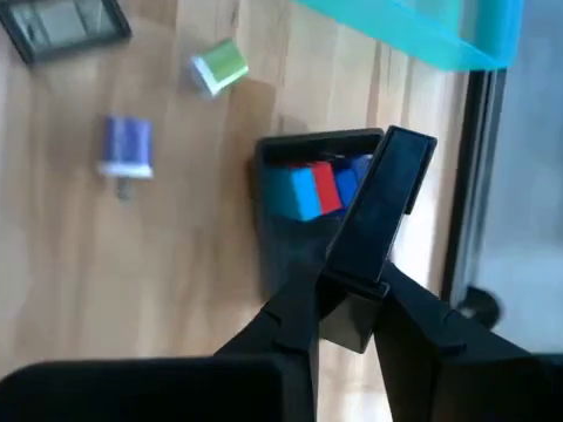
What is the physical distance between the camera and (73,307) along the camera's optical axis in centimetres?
26.1

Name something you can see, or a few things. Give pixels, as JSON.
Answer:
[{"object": "black mesh basket", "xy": [282, 260]}]

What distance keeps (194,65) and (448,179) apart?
0.31 meters

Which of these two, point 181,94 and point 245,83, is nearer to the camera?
point 181,94

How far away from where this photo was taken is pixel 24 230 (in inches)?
9.61

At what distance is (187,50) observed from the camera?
27.7 centimetres

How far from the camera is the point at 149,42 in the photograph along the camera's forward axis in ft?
0.87

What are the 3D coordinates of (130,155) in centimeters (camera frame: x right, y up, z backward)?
(-9.1, 3.4, -23.9)

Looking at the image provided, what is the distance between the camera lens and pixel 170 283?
28.9cm

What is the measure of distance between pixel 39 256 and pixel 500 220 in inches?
20.99

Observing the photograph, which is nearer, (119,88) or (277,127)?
(119,88)

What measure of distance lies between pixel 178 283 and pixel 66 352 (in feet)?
0.27

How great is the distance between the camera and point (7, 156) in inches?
9.32

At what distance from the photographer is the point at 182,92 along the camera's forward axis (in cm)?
27.8

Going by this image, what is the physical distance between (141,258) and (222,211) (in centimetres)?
6.7

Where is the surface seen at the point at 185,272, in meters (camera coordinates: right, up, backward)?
(-0.071, -0.046, -0.293)

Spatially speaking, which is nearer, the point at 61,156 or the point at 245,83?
the point at 61,156

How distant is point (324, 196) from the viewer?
266 mm
